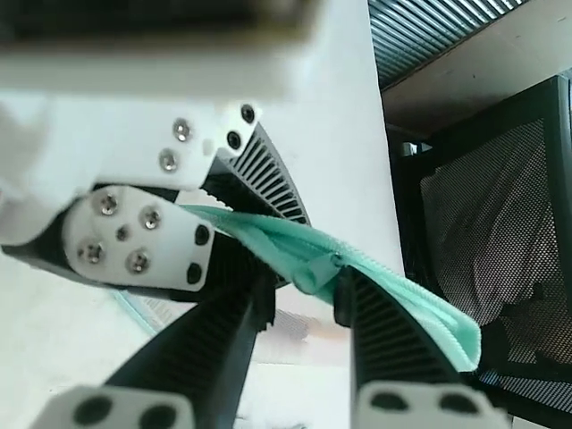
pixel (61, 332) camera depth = 9.9 in
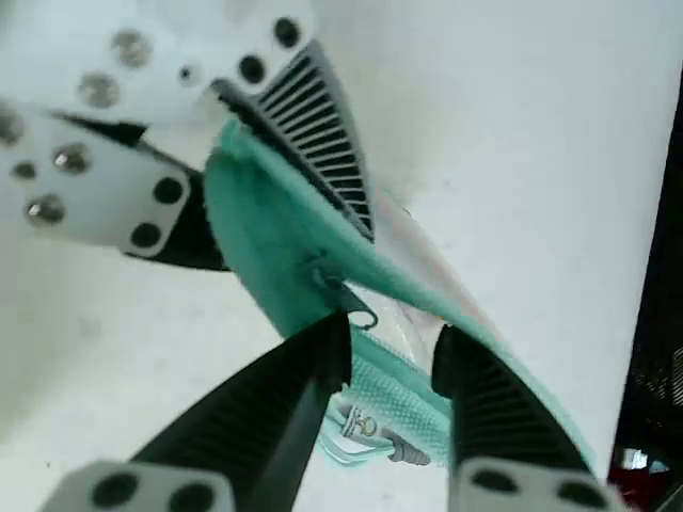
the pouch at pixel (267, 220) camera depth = 5.4 in
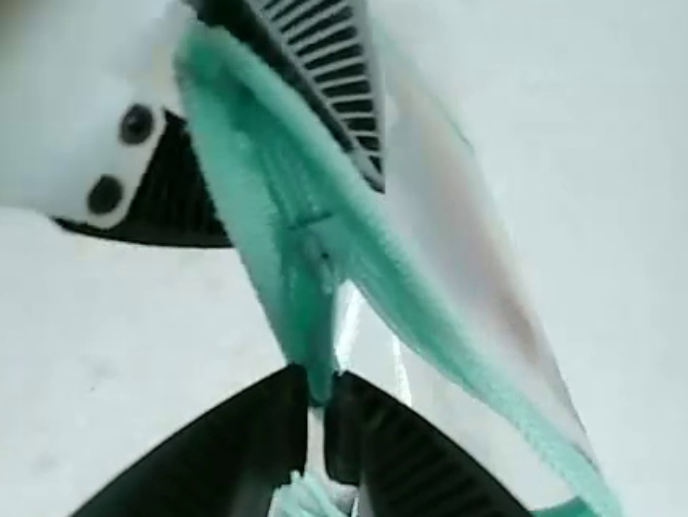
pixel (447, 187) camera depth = 12.6 in
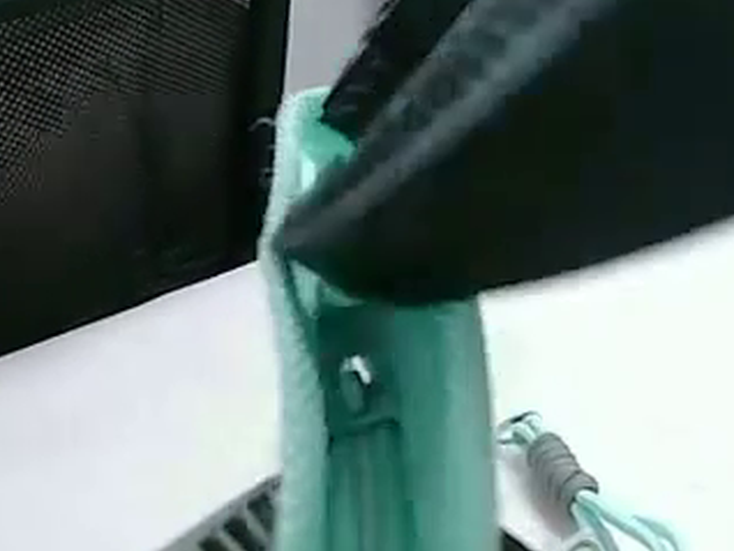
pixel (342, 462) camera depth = 4.0 in
